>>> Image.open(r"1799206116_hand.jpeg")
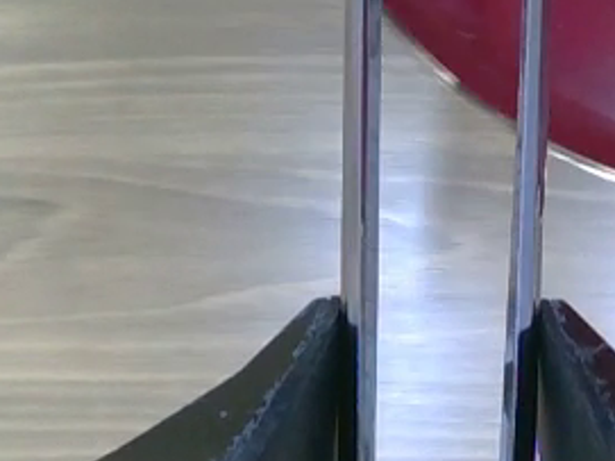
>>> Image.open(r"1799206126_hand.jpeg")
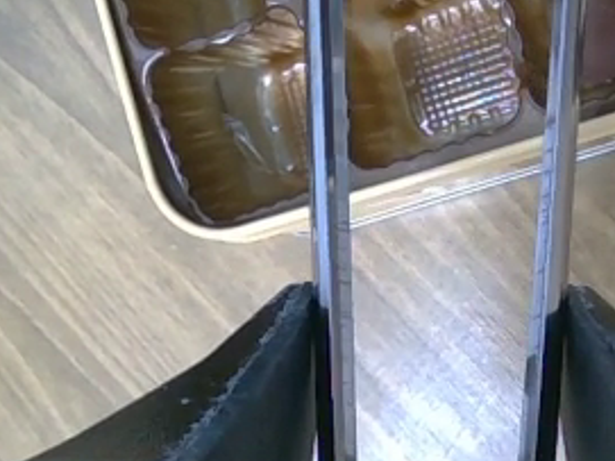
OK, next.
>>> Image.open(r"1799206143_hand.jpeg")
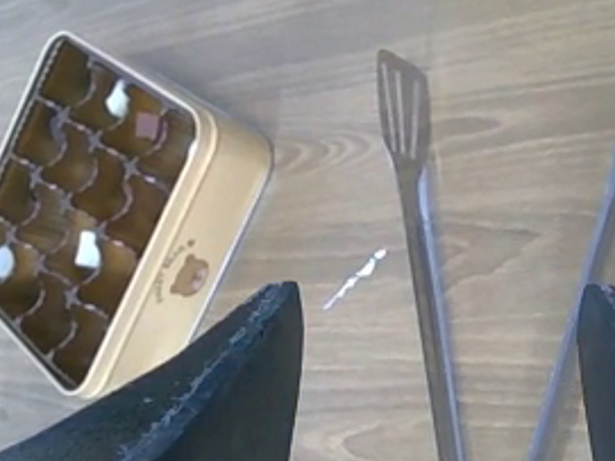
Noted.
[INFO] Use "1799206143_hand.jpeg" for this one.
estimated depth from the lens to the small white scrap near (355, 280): 49 cm.
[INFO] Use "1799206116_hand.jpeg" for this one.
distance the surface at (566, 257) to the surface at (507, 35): 7 cm.
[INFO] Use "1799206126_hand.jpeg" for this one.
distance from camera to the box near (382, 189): 19 cm.
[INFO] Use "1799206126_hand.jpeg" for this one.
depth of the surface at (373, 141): 23 cm.
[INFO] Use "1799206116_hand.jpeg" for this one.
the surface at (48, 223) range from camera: 32 cm.
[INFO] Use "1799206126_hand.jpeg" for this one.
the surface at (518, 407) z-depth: 24 cm.
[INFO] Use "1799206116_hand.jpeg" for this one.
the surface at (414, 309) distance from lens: 30 cm.
